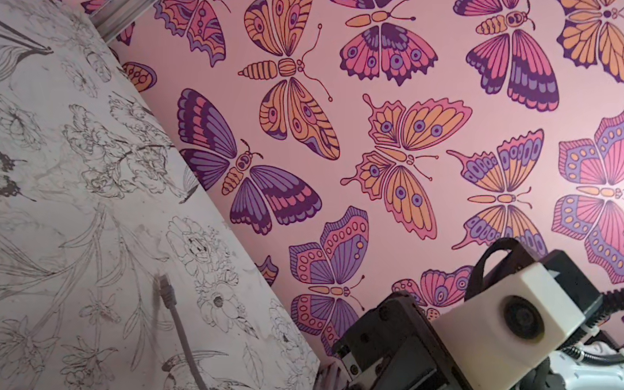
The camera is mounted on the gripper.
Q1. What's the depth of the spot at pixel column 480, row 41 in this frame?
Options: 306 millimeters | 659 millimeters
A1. 659 millimeters

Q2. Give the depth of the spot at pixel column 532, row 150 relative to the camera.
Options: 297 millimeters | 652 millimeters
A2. 652 millimeters

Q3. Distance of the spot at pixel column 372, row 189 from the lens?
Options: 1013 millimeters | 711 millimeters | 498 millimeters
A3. 711 millimeters

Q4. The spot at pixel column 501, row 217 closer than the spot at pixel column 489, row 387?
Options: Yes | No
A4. No

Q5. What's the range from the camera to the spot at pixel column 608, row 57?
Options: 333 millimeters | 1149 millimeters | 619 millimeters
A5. 619 millimeters

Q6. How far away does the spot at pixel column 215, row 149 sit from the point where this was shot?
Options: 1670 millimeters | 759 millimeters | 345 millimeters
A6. 759 millimeters

